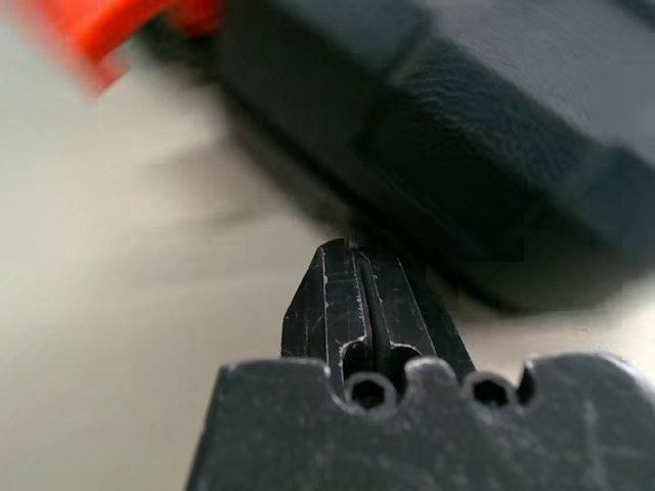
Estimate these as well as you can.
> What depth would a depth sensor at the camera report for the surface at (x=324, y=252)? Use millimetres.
78
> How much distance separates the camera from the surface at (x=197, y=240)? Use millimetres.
107
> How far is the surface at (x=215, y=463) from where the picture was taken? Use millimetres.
43
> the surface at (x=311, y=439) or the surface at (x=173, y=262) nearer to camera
surface at (x=311, y=439)
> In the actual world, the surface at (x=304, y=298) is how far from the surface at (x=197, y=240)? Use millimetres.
50
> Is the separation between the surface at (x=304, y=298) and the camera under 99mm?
yes
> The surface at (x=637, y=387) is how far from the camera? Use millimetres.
50
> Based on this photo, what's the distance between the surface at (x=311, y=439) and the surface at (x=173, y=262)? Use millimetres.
71
